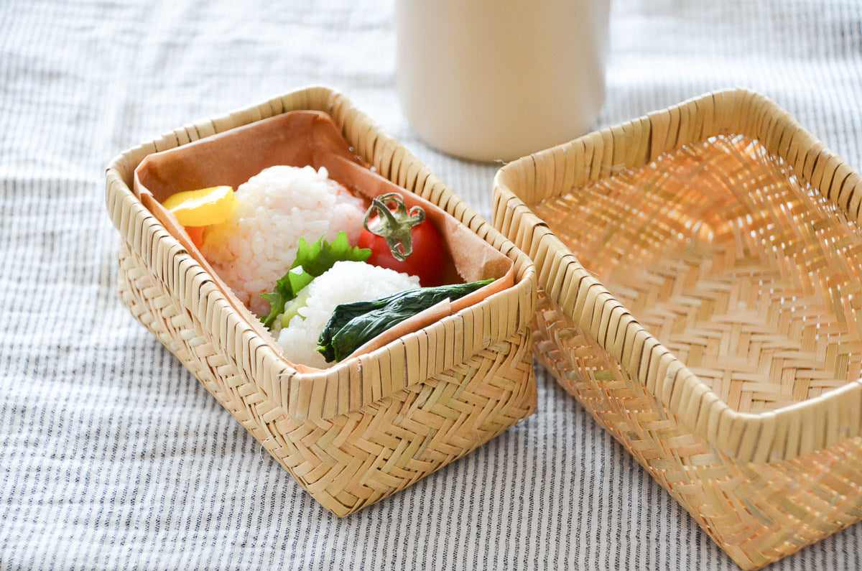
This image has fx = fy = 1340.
- the red cherry tomato size along longest axis: 1.7 in
- the brown paper liner width (real): 4.1 in
- the white rice ball at (277,228) z distance from camera: 23.7 in
- the brown paper liner long side: 7.2 in
